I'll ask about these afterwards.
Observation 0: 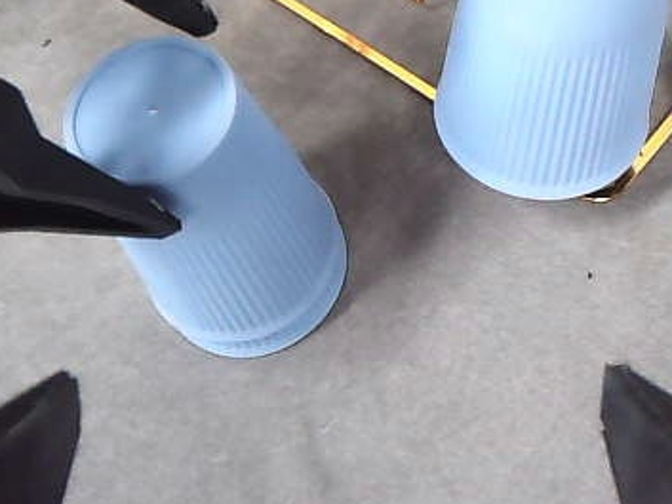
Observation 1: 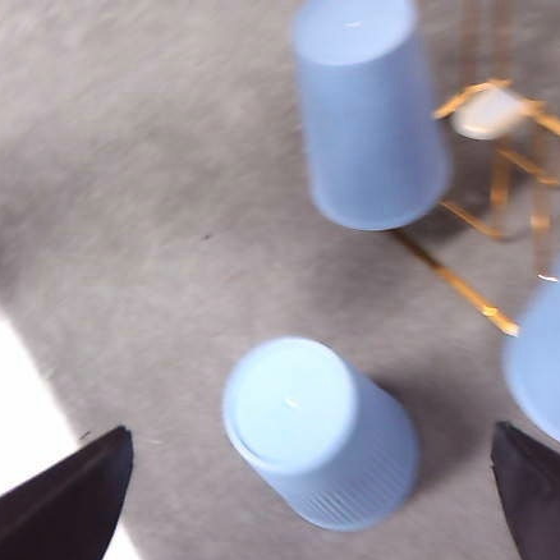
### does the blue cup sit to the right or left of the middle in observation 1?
right

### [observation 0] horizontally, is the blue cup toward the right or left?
left

